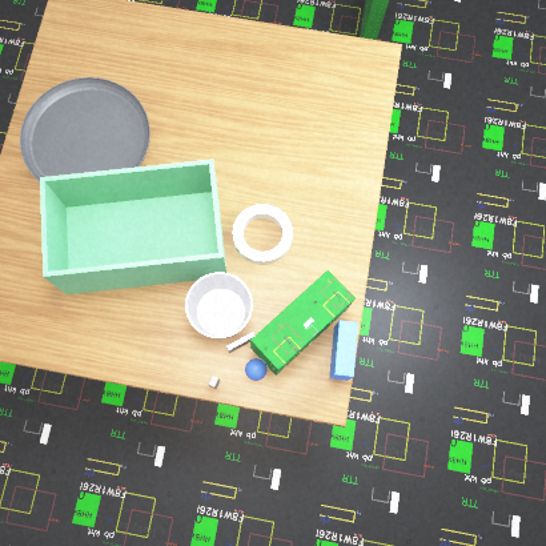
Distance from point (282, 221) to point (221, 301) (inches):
8
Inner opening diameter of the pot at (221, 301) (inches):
4
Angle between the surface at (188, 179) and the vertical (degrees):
0
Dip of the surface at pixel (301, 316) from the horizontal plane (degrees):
0
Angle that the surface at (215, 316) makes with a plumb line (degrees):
90
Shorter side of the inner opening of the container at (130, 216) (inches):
6
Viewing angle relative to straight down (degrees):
16
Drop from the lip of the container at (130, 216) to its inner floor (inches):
5
